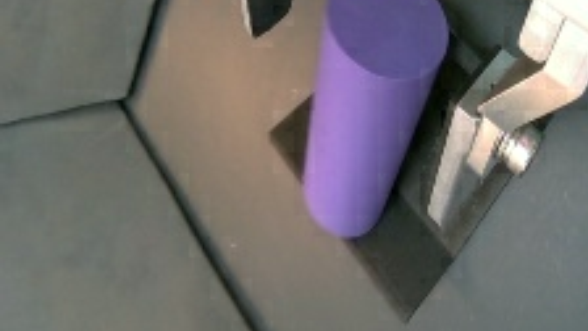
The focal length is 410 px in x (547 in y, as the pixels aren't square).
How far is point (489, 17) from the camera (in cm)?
21.9
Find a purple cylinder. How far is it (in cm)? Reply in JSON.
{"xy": [384, 35], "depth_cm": 15.5}
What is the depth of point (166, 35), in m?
0.36
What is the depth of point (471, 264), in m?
0.23
